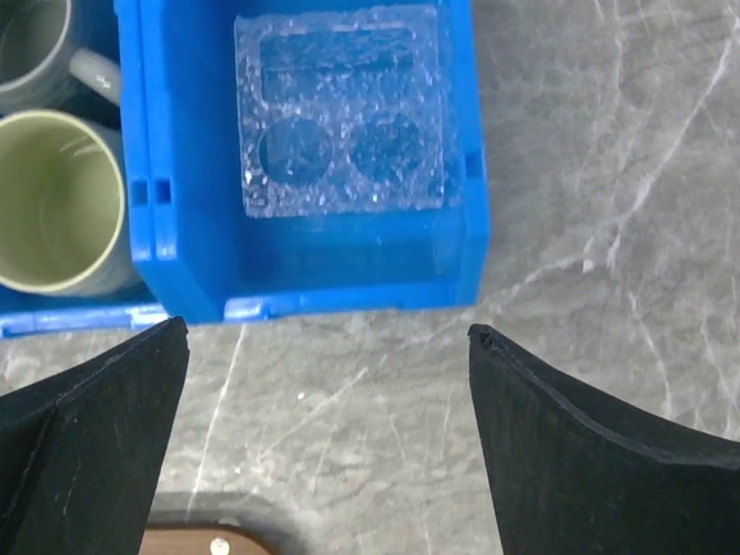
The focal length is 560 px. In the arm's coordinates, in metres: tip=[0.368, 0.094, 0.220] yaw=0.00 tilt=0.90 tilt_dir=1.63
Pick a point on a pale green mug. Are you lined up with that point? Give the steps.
Pale green mug: pixel (38, 209)
Spot straight below the gripper: (356, 306)
Gap right in the picture ~ -0.194 m
Gap up in the picture ~ 0.058 m
Picture right, in the arm's axes = (cos(yaw), sin(yaw)) = (cos(0.00), sin(0.00)) = (1.000, 0.000)
Picture up, in the arm's axes = (-sin(yaw), cos(yaw)) = (0.000, 1.000)
Move = gap right * picture right + gap up * picture up = -0.194 * (1.000, 0.000) + 0.058 * (0.000, 1.000) = (-0.194, 0.058) m
New position = tip + move = (0.368, 0.094) + (-0.194, 0.058) = (0.174, 0.152) m
Distance to move = sqrt((-0.194)**2 + 0.058**2) = 0.202 m
Lined up (within 0.02 m)? 0.202 >= 0.02, so no
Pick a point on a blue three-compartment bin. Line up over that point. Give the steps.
Blue three-compartment bin: pixel (231, 266)
Spot straight below the gripper: (356, 306)
Gap right in the picture ~ -0.075 m
Gap up in the picture ~ 0.023 m
Picture right, in the arm's axes = (cos(yaw), sin(yaw)) = (cos(0.00), sin(0.00)) = (1.000, 0.000)
Picture up, in the arm's axes = (-sin(yaw), cos(yaw)) = (0.000, 1.000)
Move = gap right * picture right + gap up * picture up = -0.075 * (1.000, 0.000) + 0.023 * (0.000, 1.000) = (-0.075, 0.023) m
New position = tip + move = (0.368, 0.094) + (-0.075, 0.023) = (0.293, 0.117) m
Distance to move = sqrt((-0.075)**2 + 0.023**2) = 0.078 m
Lined up before moving (within 0.02 m)? 0.078 >= 0.02, so no
